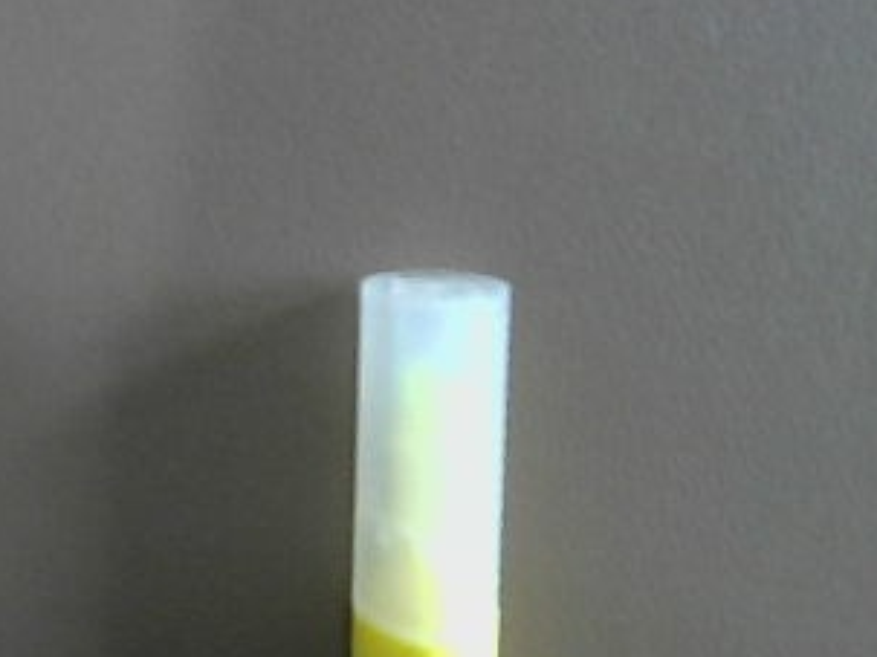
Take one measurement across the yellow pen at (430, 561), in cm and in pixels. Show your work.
Physical size ≈ 1.5 cm
Edge pixels: (353, 560), (498, 563)
Apparent size = √((498 - 353)² + (563 - 560)²) = 145 px
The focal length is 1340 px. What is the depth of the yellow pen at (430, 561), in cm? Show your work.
Depth = focal length × physical size / apparent size = 1340 × 1.5 / 145 = 13.9 cm
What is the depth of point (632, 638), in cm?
15.0
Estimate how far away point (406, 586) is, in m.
0.137
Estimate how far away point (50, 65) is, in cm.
14.4
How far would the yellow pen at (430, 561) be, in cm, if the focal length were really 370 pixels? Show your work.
Depth = focal length × physical size / apparent size = 370 × 1.5 / 145 = 3.8 cm
